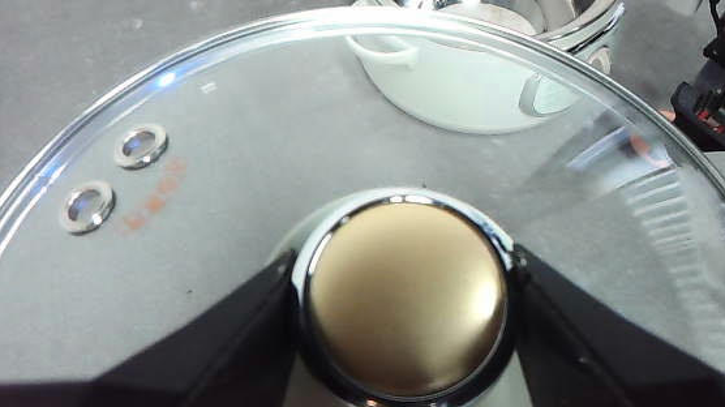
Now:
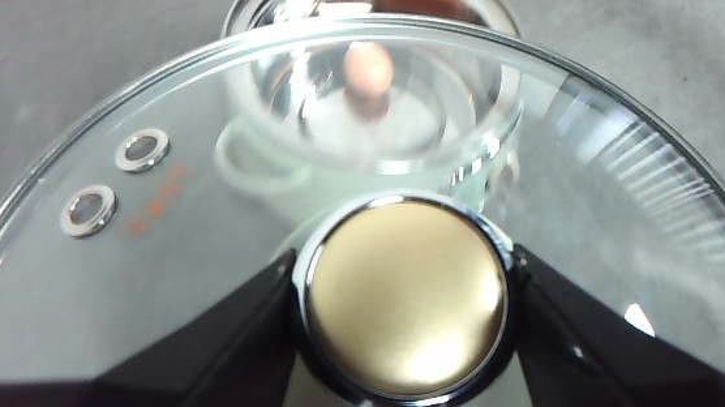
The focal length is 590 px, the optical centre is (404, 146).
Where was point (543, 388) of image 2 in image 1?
on the gripper
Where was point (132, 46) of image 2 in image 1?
out of view
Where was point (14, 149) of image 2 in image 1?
[185, 33]
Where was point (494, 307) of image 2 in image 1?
moved
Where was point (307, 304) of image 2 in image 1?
moved
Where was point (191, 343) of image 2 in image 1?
on the gripper
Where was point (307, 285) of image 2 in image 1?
moved
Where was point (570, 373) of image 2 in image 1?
on the gripper
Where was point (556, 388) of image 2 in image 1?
on the gripper
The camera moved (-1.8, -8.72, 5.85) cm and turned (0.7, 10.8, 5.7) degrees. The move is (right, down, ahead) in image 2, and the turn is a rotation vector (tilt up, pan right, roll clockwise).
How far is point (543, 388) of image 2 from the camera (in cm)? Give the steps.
Same point in image 1: it moves with the camera, so can't triangulate
Depth: about 10.3 cm
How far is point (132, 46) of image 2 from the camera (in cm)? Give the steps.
Same point in image 1: out of view, so can't triangulate
Depth: about 60.8 cm
